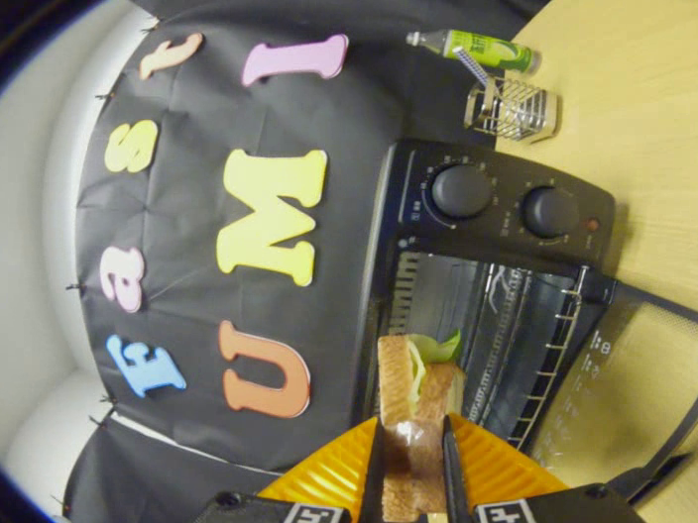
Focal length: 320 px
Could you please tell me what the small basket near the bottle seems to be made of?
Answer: It seems to be made of metal wire.
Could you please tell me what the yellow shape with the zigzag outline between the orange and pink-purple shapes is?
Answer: It is a letter M.
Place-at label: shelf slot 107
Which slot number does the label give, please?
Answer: Slot 107
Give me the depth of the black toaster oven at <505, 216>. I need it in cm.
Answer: 15.4
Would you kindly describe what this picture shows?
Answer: A gripper with orange fingers holds a sandwich in front of an open black toaster oven, with colourful letters on a dark cloth backdrop and a bottle and a wire basket nearby.
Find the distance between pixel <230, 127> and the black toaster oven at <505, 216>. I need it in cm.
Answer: 87.1
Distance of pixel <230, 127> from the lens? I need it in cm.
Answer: 79.7
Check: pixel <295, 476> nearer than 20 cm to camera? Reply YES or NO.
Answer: YES
